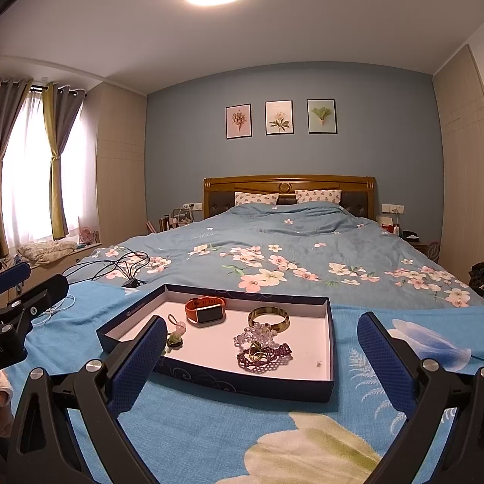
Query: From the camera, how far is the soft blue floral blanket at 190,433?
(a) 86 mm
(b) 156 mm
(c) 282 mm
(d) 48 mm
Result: (b) 156 mm
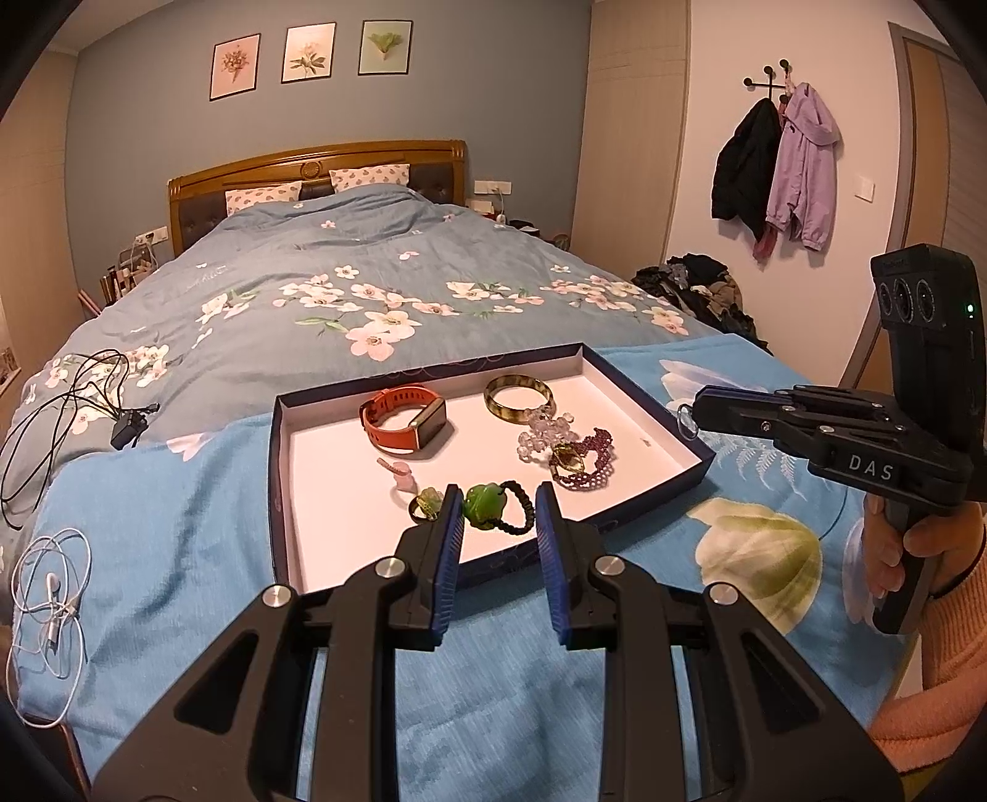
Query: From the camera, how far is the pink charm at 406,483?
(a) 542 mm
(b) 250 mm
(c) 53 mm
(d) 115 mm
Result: (b) 250 mm
